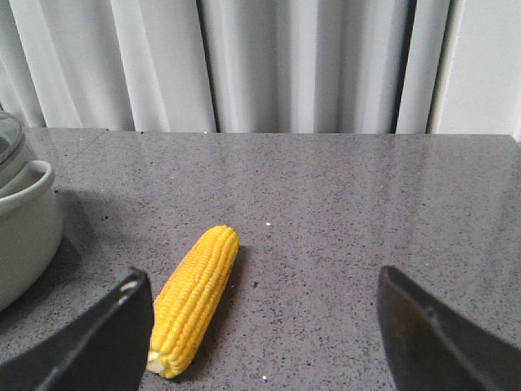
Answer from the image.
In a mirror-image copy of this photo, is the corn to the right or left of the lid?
left
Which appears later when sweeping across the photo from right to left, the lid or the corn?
the lid
